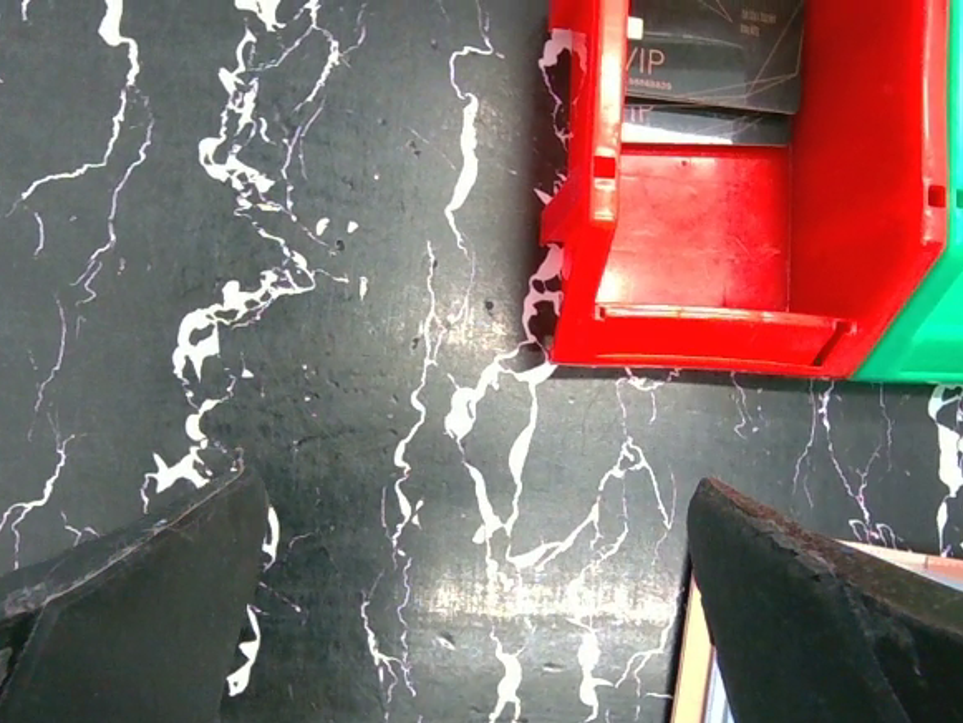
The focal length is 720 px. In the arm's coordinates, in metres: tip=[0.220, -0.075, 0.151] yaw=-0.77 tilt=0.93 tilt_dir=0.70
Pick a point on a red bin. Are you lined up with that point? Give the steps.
Red bin: at (751, 252)
Where the gripper would land if lowered vertically: (427, 466)
Error right in the image ~ 0.136 m
Error up in the image ~ 0.091 m
Image right, in the arm's axes = (cos(yaw), sin(yaw)) = (cos(-0.77), sin(-0.77)) = (0.718, -0.696)
Image up, in the arm's axes = (-sin(yaw), cos(yaw)) = (0.696, 0.718)
Move = error right * image right + error up * image up = 0.136 * (0.718, -0.696) + 0.091 * (0.696, 0.718) = (0.161, -0.029) m
New position = tip + move = (0.220, -0.075) + (0.161, -0.029) = (0.381, -0.104) m
Length of the move = sqrt(0.161**2 + (-0.029)**2) = 0.164 m
Lined up (within 0.02 m)? 0.164 >= 0.02, so no
